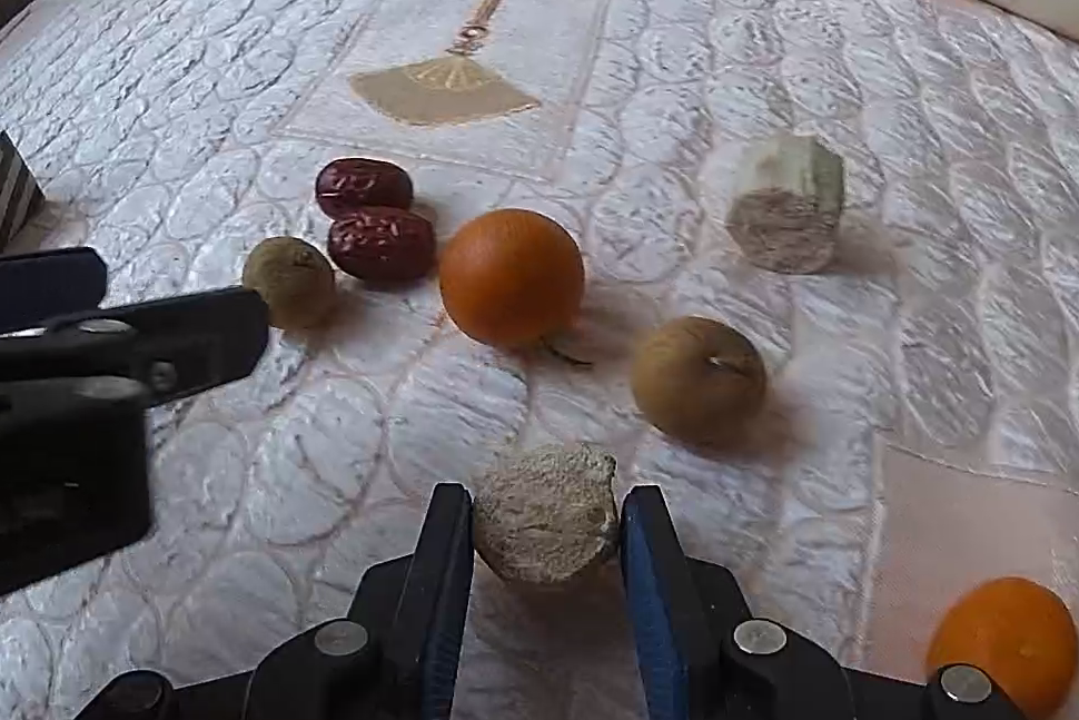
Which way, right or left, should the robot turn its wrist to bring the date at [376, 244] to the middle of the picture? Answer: Left.
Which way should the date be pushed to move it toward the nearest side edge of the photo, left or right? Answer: Left.
